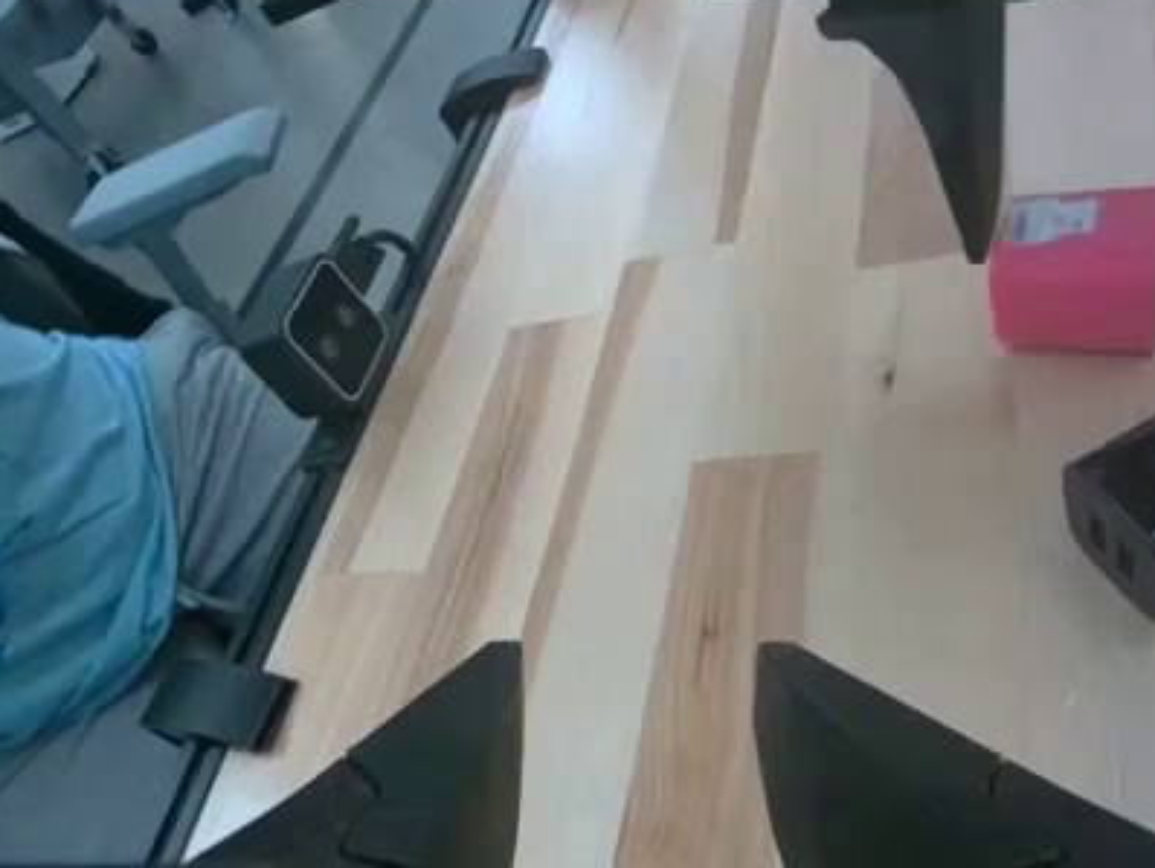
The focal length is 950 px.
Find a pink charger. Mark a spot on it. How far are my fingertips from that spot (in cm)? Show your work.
Where the fingertips would meet: at (644, 676), depth ~ 10.9 cm
Pink charger: at (1086, 256), depth ~ 23.1 cm
Forward = object depth - fingertip depth = 23.1 - 10.9 = 12.2 cm
Right of the fingertips ~ 12.1 cm
Down from the fingertips ~ -8.2 cm
Distance = sqrt(forward**2 + right**2 + down**2) = sqrt(12.2**2 + 12.1**2 + (-8.2)**2) = 19.0 cm
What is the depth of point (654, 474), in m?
0.293
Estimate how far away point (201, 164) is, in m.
0.834
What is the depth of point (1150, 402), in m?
0.235
